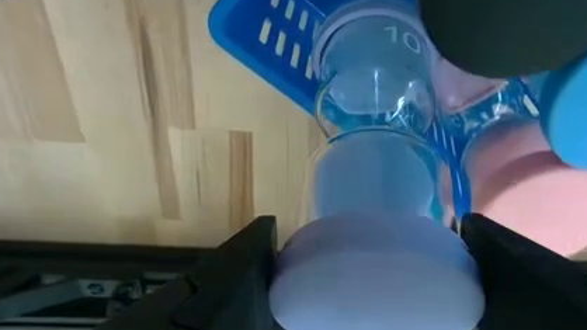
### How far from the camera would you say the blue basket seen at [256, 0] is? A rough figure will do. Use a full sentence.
The range from the camera to the blue basket seen at [256, 0] is 15 centimeters.

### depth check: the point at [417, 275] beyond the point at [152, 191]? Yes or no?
no

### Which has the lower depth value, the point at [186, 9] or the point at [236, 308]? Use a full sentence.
Comparing the point at [186, 9] and the point at [236, 308], the smaller distance from the camera belongs to the point at [236, 308].

